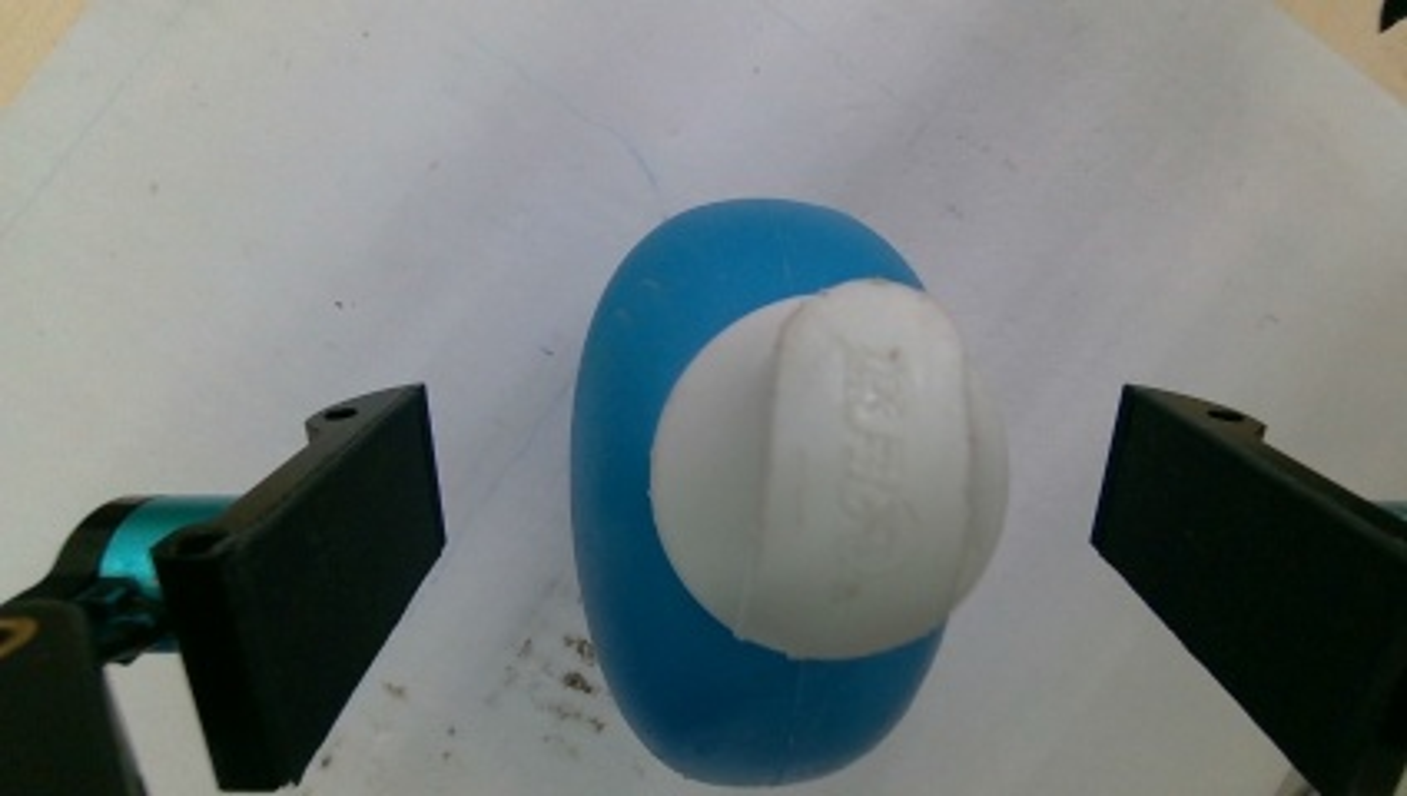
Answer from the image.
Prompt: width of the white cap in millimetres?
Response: A gripper closing on the white cap needs an opening of about 29 millimetres.

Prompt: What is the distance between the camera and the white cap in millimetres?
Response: The camera's distance to the white cap comes out to 55 millimetres.

